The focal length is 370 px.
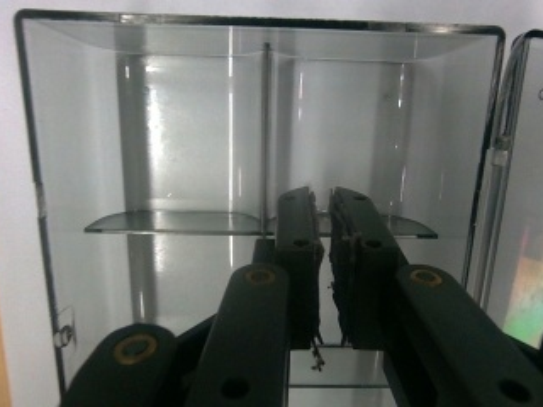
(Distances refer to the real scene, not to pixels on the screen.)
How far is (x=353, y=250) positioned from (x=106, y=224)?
0.09 metres

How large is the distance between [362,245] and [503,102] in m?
0.06

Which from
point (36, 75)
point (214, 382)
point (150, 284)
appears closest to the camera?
point (214, 382)

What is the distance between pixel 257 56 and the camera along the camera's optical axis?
132 mm

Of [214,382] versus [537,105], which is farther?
[537,105]

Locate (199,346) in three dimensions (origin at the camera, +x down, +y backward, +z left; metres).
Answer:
(0.025, -0.065, 0.013)

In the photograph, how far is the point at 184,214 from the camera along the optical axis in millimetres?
143

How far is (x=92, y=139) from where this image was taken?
0.448 feet

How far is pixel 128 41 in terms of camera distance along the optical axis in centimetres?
11.3

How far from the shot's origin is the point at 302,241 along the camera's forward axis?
0.266 ft

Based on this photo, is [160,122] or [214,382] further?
[160,122]

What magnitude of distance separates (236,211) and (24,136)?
8.4 cm

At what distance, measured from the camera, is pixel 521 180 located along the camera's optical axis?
141mm

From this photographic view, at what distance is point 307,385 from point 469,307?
0.12m

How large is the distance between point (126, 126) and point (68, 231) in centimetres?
4.4

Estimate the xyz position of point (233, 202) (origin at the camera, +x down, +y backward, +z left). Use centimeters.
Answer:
(0.0, -14.3, 1.5)

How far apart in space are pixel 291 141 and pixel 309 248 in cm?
6.8

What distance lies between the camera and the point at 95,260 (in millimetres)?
139

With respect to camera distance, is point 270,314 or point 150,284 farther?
point 150,284

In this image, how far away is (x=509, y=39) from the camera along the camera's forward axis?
13.0cm

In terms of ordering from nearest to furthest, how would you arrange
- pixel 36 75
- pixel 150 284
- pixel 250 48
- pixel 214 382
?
1. pixel 214 382
2. pixel 36 75
3. pixel 250 48
4. pixel 150 284

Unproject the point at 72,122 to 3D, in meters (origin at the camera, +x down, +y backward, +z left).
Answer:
(-0.026, -0.122, 0.065)

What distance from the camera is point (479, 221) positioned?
98mm
